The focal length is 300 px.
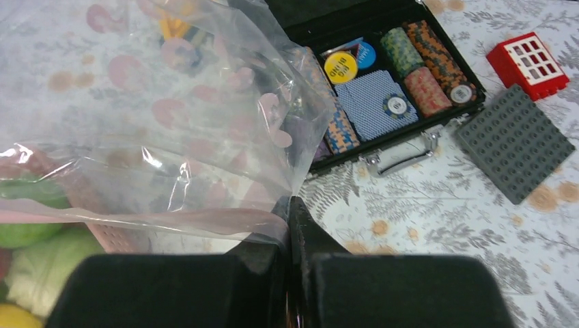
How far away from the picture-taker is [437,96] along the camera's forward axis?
1.338ft

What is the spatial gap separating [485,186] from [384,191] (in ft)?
0.48

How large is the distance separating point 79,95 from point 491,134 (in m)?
0.63

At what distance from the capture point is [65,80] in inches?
18.70

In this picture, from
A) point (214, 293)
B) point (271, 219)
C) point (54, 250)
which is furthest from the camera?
point (54, 250)

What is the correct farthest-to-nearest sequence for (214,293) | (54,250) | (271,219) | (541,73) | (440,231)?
(541,73) → (440,231) → (54,250) → (271,219) → (214,293)

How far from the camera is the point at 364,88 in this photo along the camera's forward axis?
17.01 inches

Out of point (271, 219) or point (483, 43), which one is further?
point (483, 43)

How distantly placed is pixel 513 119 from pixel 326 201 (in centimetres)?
29.5

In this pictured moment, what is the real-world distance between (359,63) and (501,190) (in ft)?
0.90

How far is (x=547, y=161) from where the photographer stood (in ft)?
1.35

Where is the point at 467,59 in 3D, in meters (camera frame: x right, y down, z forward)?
(0.286, -0.177, 0.478)

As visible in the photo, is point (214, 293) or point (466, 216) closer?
point (214, 293)

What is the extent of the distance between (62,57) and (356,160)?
0.51m

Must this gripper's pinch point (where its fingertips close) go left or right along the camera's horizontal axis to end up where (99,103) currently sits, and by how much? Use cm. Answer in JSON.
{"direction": "left", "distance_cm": 30.7}

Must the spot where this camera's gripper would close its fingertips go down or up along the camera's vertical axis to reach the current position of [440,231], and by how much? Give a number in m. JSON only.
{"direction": "down", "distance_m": 0.068}

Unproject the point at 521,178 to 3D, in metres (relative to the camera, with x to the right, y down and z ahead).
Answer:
(0.317, 0.016, 0.404)

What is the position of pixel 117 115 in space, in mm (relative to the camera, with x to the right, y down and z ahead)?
(-277, -83, 465)

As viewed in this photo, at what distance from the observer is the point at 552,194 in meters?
0.41

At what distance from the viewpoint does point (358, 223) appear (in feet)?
1.32

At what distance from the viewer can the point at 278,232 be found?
0.10 m

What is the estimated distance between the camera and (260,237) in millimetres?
93

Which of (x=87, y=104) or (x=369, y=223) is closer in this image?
(x=369, y=223)

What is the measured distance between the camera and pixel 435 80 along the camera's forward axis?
1.364ft

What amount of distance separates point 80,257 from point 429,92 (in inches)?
18.95

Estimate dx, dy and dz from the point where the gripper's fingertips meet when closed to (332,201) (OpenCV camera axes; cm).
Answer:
(5.7, 3.0, 26.3)

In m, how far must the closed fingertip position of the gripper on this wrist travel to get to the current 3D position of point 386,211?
0.29
